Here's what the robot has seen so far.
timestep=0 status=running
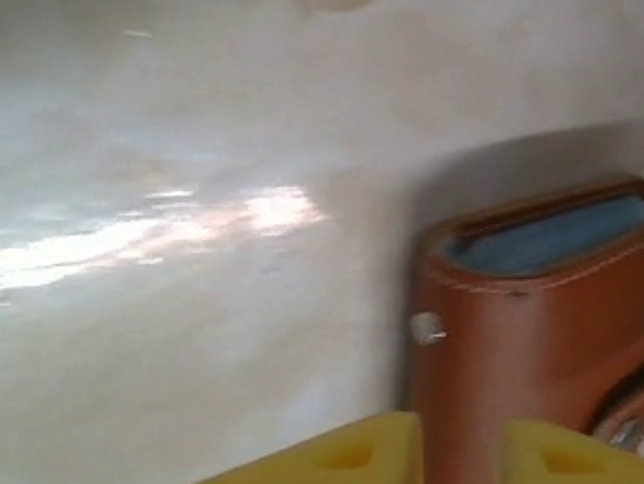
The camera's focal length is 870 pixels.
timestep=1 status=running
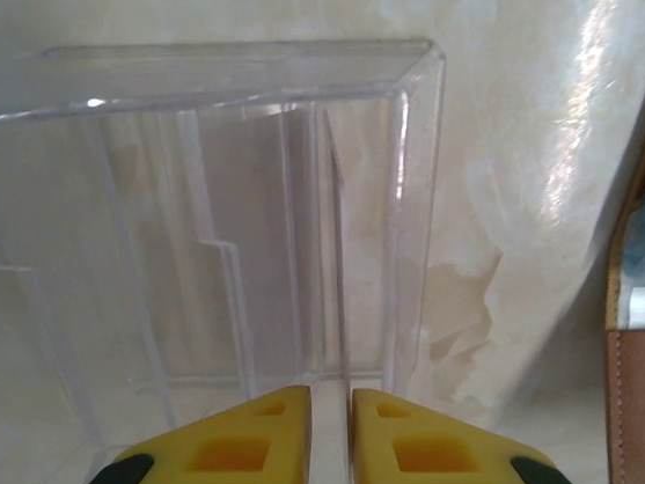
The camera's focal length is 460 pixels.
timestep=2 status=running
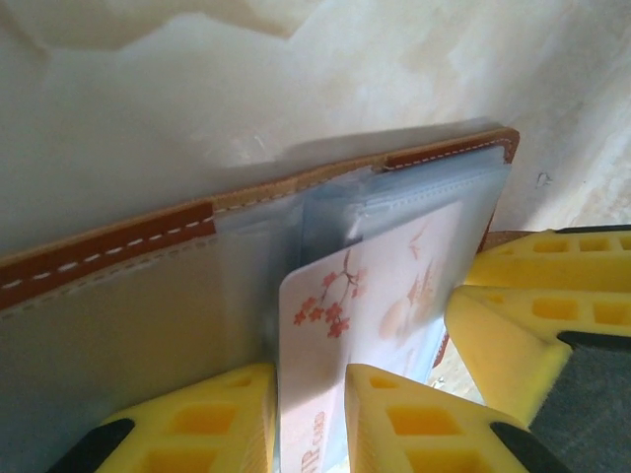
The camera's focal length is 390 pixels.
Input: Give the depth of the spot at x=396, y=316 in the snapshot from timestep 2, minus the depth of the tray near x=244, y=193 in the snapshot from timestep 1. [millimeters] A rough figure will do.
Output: -24
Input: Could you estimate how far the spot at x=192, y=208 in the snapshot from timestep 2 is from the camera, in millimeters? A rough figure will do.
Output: 65
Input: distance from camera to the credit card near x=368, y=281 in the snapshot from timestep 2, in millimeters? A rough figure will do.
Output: 84
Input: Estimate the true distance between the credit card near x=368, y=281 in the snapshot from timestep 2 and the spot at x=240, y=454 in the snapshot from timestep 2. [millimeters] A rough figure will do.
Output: 43
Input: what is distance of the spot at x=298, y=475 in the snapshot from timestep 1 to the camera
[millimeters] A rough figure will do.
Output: 68
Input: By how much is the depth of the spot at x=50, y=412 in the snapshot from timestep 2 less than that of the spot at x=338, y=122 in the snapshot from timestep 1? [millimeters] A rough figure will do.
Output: 52
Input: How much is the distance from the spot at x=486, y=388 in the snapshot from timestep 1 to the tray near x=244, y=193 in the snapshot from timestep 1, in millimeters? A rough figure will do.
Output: 113
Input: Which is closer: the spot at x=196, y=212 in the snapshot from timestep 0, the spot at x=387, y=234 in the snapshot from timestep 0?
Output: spot at x=196, y=212 in the snapshot from timestep 0
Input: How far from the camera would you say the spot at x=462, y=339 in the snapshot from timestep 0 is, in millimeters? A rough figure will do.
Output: 169
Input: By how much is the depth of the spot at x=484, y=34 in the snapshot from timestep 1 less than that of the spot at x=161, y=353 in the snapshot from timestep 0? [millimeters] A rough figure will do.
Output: 50
